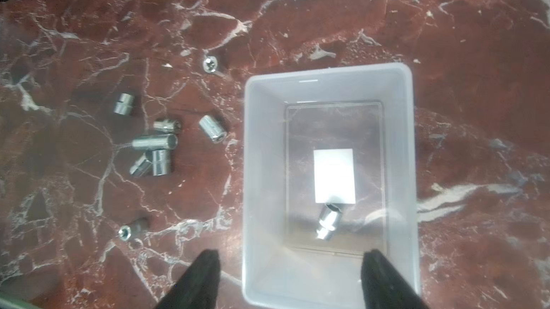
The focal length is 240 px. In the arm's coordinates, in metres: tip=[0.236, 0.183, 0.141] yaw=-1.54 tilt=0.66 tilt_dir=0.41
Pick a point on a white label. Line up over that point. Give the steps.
White label: at (333, 161)
Spot straight below the gripper: (328, 206)
Gap right in the picture ≈ 0.006 m
Gap up in the picture ≈ 0.038 m
Picture right, in the arm's axes = (cos(yaw), sin(yaw)) = (cos(-1.54), sin(-1.54)) = (0.031, -1.000)
Picture up, in the arm's axes = (-sin(yaw), cos(yaw)) = (1.000, 0.031)
Move = gap right × picture right + gap up × picture up = 0.006 × (0.031, -1.000) + 0.038 × (1.000, 0.031) = (0.038, -0.005) m
New position = tip + move = (0.236, 0.183) + (0.038, -0.005) = (0.274, 0.178) m
Length of the move = √(0.038² + (-0.005)²) = 0.038 m
Lined up before the move (within 0.02 m)? 0.038 ≥ 0.02, so no
